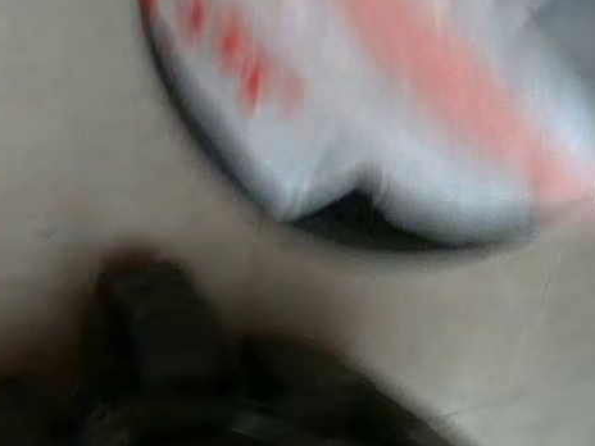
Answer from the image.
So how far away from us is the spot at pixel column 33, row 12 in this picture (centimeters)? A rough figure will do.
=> Approximately 48cm.
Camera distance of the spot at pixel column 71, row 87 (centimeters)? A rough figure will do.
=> About 52cm from the camera.
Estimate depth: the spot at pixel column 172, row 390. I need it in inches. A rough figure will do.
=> The spot at pixel column 172, row 390 sits about 20in away.
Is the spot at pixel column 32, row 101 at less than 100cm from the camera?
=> Yep.
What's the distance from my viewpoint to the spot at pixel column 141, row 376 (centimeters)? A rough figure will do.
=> 51cm or so.
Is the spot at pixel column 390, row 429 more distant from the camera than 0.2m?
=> Yep.
